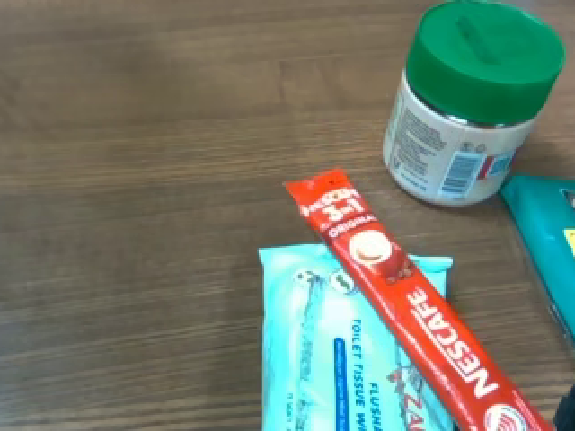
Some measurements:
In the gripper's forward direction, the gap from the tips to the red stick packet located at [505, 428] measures 8 cm.
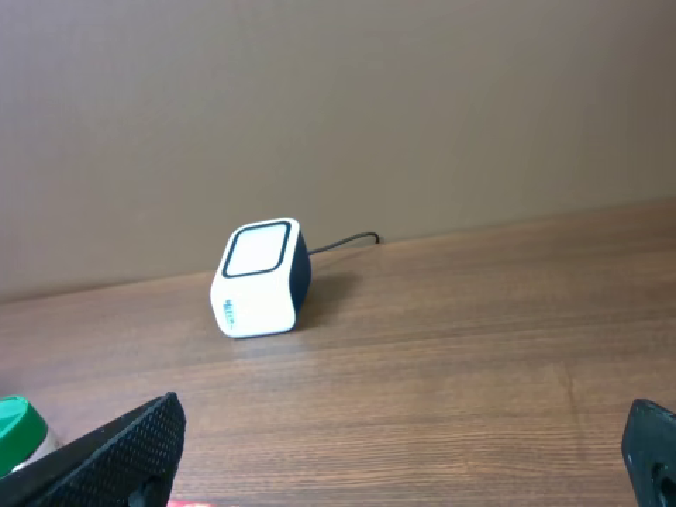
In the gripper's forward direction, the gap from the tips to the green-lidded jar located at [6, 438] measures 14 cm.
